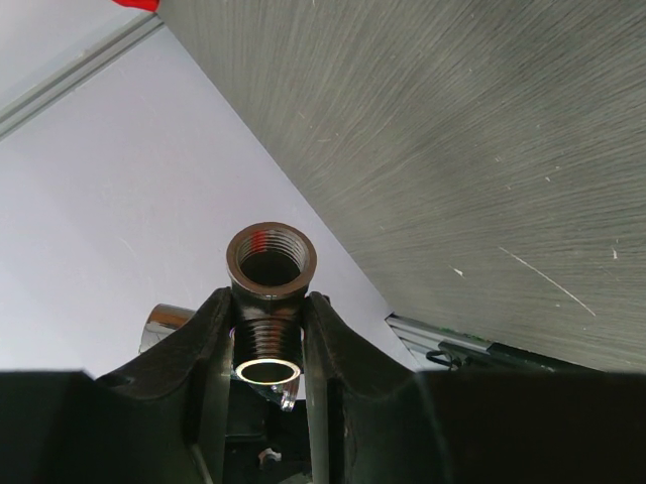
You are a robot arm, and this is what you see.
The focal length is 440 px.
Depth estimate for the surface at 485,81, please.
The surface at 485,81 lies at roughly 0.26 m from the camera.
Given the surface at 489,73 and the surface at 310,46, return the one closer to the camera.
Of the surface at 489,73 and the surface at 310,46, nearest the camera position is the surface at 489,73.
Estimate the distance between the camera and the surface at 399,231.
The depth of the surface at 399,231 is 0.51 m.
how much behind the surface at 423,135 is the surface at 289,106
Taking the surface at 423,135 as the reference, the surface at 289,106 is farther away by 0.18 m.
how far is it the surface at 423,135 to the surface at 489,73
As the crow flies, the surface at 423,135 to the surface at 489,73 is 0.09 m.
